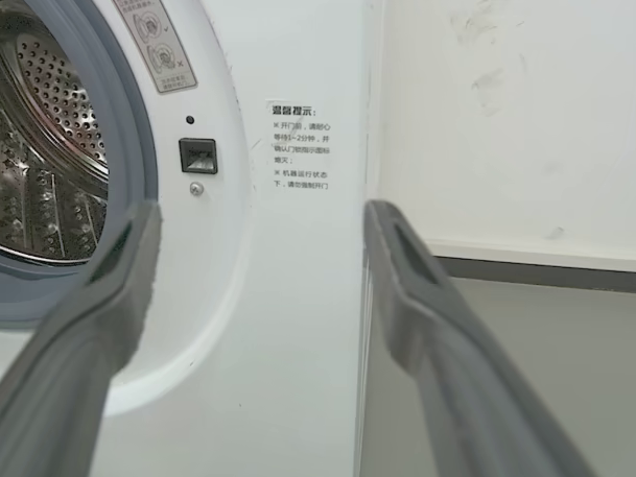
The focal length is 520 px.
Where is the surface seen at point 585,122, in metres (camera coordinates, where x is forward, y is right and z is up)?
(0.828, 0.409, 0.180)

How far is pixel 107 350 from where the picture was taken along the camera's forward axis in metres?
0.079

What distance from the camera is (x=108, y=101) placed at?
285 mm

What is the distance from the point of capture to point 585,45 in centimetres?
77.0

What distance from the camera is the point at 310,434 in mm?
386

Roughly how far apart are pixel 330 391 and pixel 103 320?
0.976 ft

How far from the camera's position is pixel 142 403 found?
0.399 metres

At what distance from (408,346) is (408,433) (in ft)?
2.251

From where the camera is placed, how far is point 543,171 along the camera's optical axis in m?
0.881

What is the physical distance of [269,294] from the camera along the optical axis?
1.056 ft

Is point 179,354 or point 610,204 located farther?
point 610,204

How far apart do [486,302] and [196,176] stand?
750 millimetres

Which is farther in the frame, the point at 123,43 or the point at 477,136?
the point at 477,136

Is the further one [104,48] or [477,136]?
[477,136]

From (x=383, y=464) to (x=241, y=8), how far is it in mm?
608

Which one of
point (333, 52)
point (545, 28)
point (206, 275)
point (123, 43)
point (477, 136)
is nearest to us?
point (333, 52)

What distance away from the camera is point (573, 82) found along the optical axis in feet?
2.629

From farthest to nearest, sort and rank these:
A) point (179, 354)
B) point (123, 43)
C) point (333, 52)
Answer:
1. point (179, 354)
2. point (123, 43)
3. point (333, 52)

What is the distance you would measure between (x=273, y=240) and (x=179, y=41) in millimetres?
124

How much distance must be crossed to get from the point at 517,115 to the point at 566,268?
297 mm

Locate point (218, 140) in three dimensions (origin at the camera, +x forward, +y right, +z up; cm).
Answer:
(29.2, -5.8, 5.7)

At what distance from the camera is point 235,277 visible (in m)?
0.328

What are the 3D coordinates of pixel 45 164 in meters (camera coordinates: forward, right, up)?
(0.700, -0.395, 0.106)
